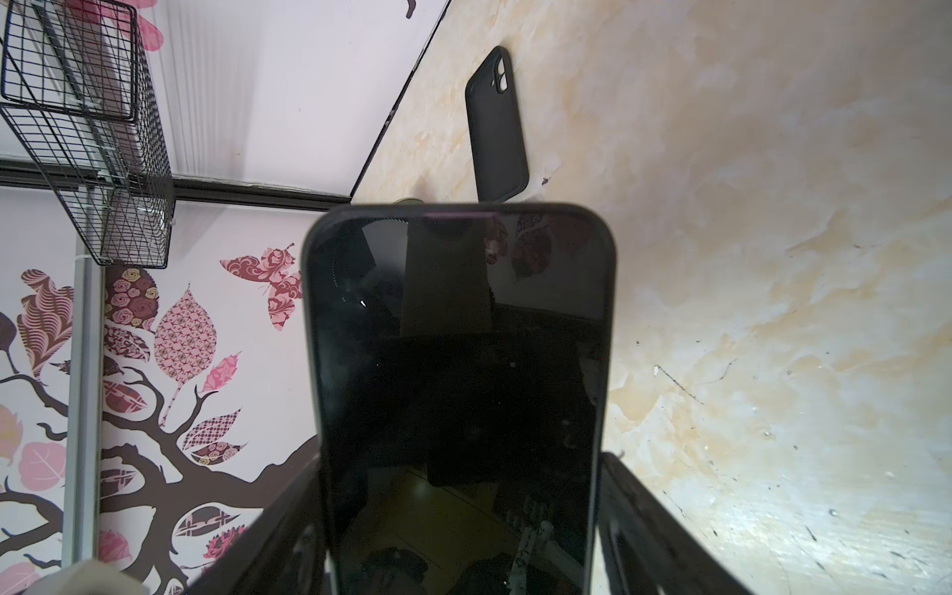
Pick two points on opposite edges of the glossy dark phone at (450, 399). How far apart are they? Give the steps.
True size: about 7.0 cm
Opposite edges: (316, 399), (604, 399)
Size in pixels = 604 - 316 = 288 px
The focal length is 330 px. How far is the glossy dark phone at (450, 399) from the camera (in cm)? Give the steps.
Depth = focal length * true size / size in pixels = 330 * 7.0 / 288 = 8.0 cm
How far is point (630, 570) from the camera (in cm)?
7.8
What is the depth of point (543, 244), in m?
0.075
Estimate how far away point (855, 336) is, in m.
0.165
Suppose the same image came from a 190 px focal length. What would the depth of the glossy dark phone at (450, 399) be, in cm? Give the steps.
Depth = focal length * true size / size in pixels = 190 * 7.0 / 288 = 4.6 cm
